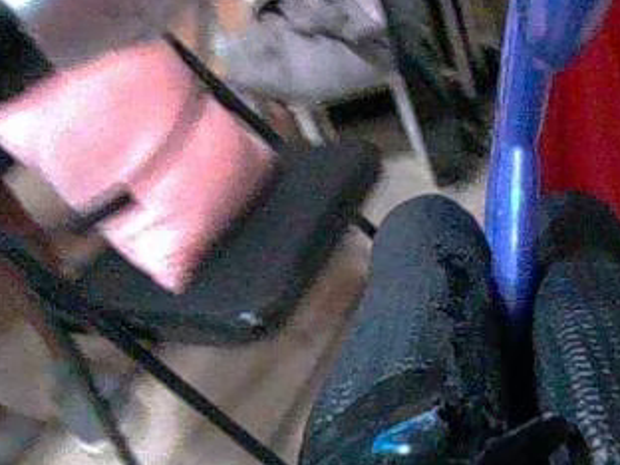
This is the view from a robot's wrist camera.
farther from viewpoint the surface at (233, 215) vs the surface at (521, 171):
The surface at (233, 215).
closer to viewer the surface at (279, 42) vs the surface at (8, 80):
The surface at (8, 80).
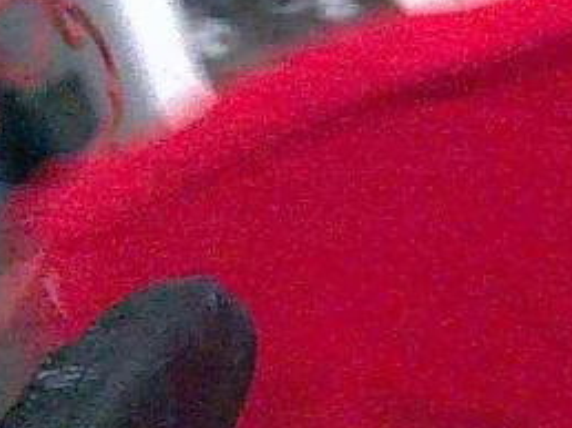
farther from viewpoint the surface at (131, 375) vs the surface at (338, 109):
The surface at (338, 109).
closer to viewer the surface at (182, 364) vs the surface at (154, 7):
The surface at (182, 364).
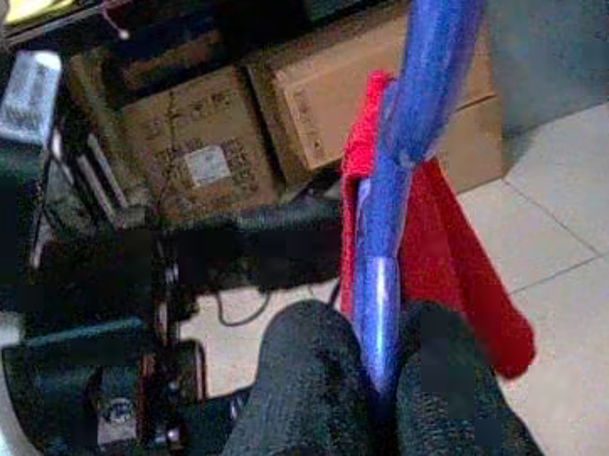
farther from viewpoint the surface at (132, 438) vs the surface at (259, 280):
The surface at (259, 280).
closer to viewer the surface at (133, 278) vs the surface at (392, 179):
The surface at (392, 179).
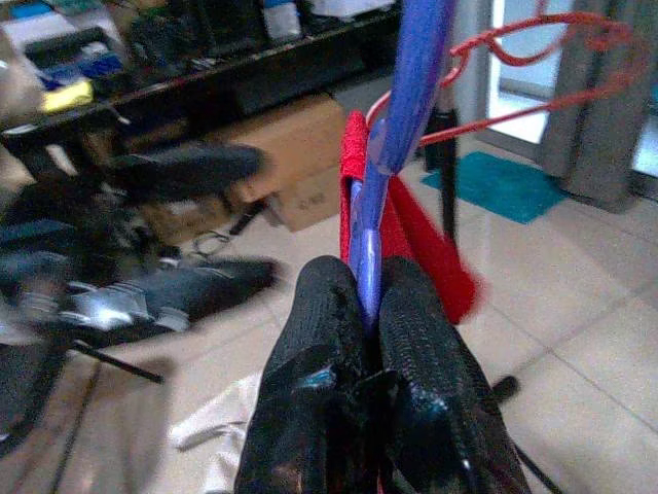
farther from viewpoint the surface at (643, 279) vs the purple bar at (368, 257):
The surface at (643, 279).
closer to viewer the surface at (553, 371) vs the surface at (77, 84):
The surface at (553, 371).
